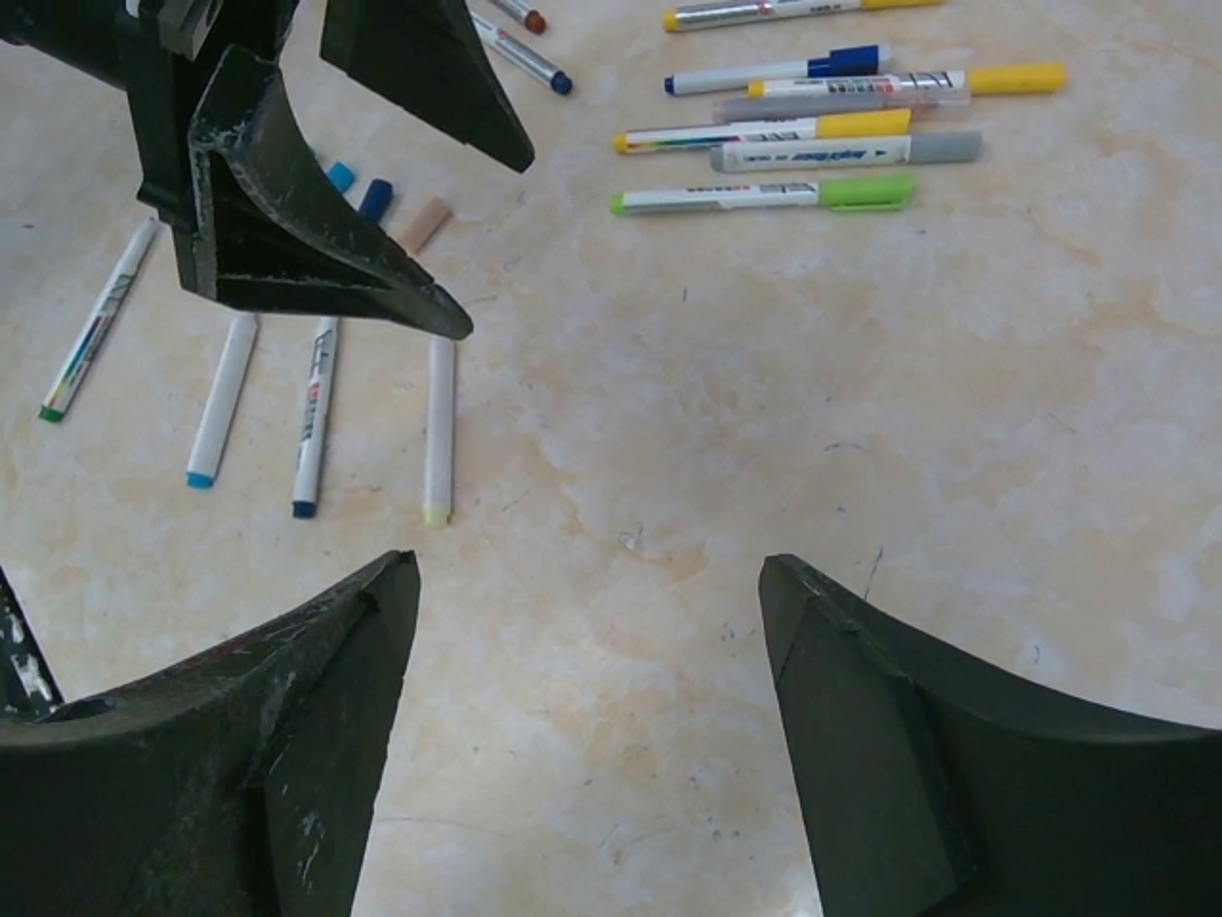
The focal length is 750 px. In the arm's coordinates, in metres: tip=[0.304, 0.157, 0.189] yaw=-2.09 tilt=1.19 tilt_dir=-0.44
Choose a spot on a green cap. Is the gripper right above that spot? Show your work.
Green cap: at (888, 191)
Where the gripper would land: (675, 639)
Offset right in the picture ≈ 0.102 m
Offset up in the picture ≈ 0.196 m
Picture right, in the arm's axes = (cos(yaw), sin(yaw)) = (cos(-2.09), sin(-2.09)) = (-0.496, -0.868)
Picture up, in the arm's axes = (-sin(yaw), cos(yaw)) = (0.868, -0.496)
Move = offset right * picture right + offset up * picture up = 0.102 * (-0.496, -0.868) + 0.196 * (0.868, -0.496) = (0.120, -0.186) m
New position = tip + move = (0.304, 0.157) + (0.120, -0.186) = (0.424, -0.029) m
Distance to move = sqrt(0.120^2 + (-0.186)^2) = 0.221 m
Lined up (within 0.02 m)? 0.221 >= 0.02, so no
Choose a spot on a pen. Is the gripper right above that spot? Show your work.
Pen: at (846, 195)
Where the gripper would land: (675, 639)
Offset right in the picture ≈ 0.084 m
Offset up in the picture ≈ 0.197 m
Picture right, in the arm's axes = (cos(yaw), sin(yaw)) = (cos(-2.09), sin(-2.09)) = (-0.496, -0.868)
Picture up, in the arm's axes = (-sin(yaw), cos(yaw)) = (0.868, -0.496)
Move = offset right * picture right + offset up * picture up = 0.084 * (-0.496, -0.868) + 0.197 * (0.868, -0.496) = (0.129, -0.171) m
New position = tip + move = (0.304, 0.157) + (0.129, -0.171) = (0.433, -0.014) m
Distance to move = sqrt(0.129^2 + (-0.171)^2) = 0.214 m
Lined up (within 0.02 m)? 0.214 >= 0.02, so no
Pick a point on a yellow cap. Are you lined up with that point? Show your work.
Yellow cap: at (1028, 77)
Where the gripper would land: (675, 639)
Offset right in the picture ≈ 0.169 m
Offset up in the picture ≈ 0.248 m
Picture right, in the arm's axes = (cos(yaw), sin(yaw)) = (cos(-2.09), sin(-2.09)) = (-0.496, -0.868)
Picture up, in the arm's axes = (-sin(yaw), cos(yaw)) = (0.868, -0.496)
Move = offset right * picture right + offset up * picture up = 0.169 * (-0.496, -0.868) + 0.248 * (0.868, -0.496) = (0.131, -0.270) m
New position = tip + move = (0.304, 0.157) + (0.131, -0.270) = (0.435, -0.113) m
Distance to move = sqrt(0.131^2 + (-0.270)^2) = 0.300 m
Lined up (within 0.02 m)? 0.300 >= 0.02, so no
